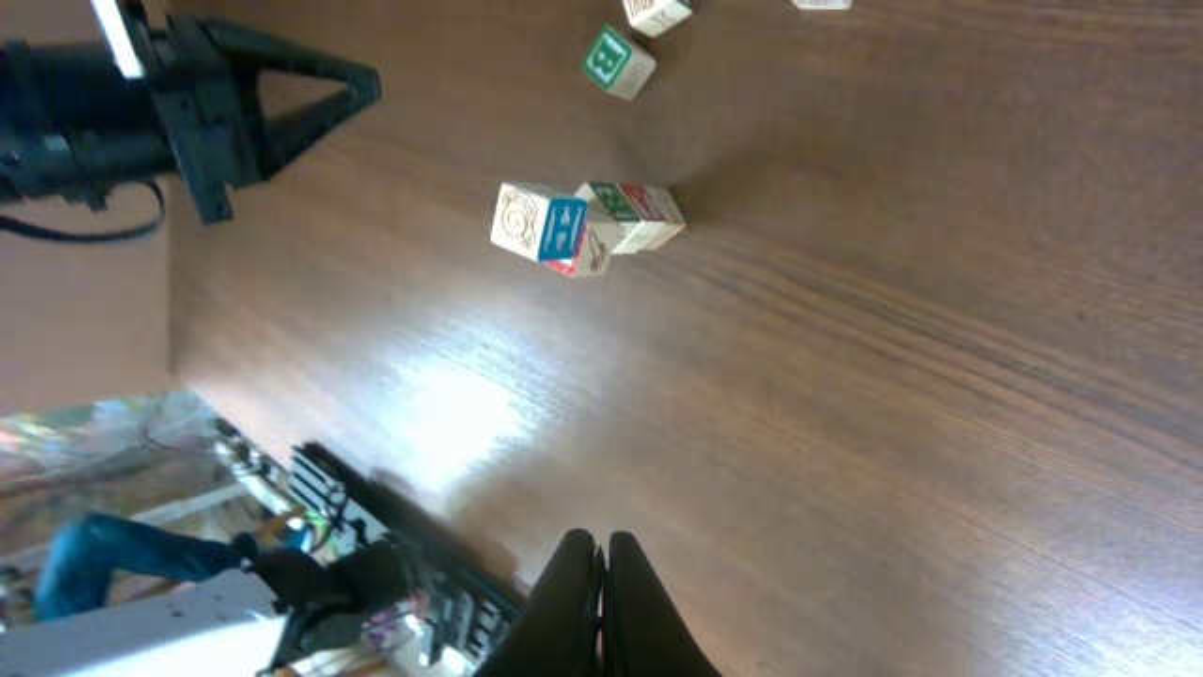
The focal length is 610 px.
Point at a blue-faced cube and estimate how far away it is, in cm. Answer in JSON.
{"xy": [536, 217], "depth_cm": 27.8}
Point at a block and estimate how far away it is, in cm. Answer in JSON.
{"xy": [621, 66], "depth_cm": 38.0}
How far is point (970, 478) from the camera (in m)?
0.328
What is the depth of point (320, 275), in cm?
64.1
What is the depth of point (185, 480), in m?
2.206
